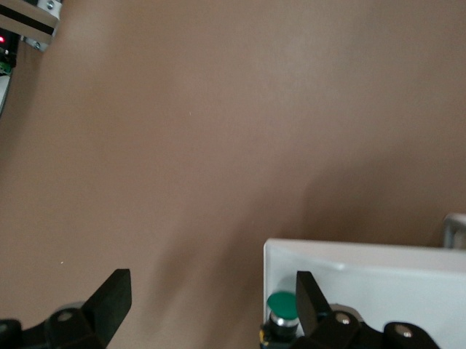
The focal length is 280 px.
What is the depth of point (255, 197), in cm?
37.1
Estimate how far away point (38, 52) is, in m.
0.413
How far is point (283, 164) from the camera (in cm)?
35.7
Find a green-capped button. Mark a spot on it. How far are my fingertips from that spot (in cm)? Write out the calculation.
Where the fingertips would meet: pixel (216, 278), depth: about 16.4 cm
Green-capped button: pixel (280, 302), depth: about 28.5 cm
Ahead = object depth - fingertip depth = 28.5 - 16.4 = 12.1 cm
Right of the fingertips: about 5.7 cm
Down from the fingertips: about 6.9 cm
Total distance = sqrt(ahead^2 + right^2 + down^2) = sqrt(12.1^2 + 5.7^2 + 6.9^2) = 15.1 cm
